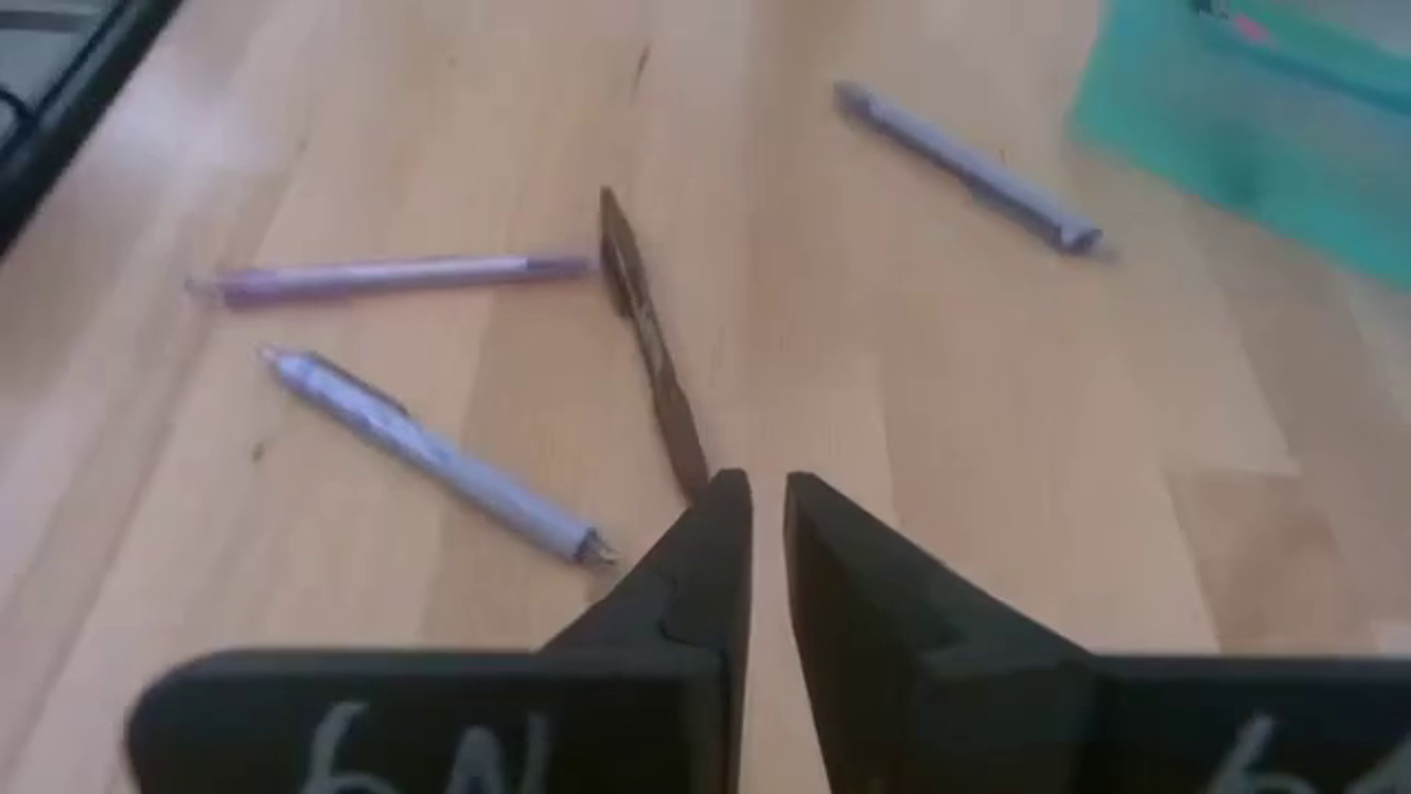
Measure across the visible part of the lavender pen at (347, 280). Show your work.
Actual span ≈ 14.8 cm
Opposite edges: (193, 291), (591, 263)
Span in pixels = √((591 - 193)² + (291 - 263)²) = 399 px
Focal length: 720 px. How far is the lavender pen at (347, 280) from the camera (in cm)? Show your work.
Depth = focal length × actual span / span in pixels = 720 × 14.8 / 399 = 26.7 cm
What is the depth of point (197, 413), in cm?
23.8
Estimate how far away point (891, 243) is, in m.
0.289
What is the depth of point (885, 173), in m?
0.310
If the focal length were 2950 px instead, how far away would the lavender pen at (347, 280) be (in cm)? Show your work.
Depth = focal length × actual span / span in pixels = 2950 × 14.8 / 399 = 109.4 cm
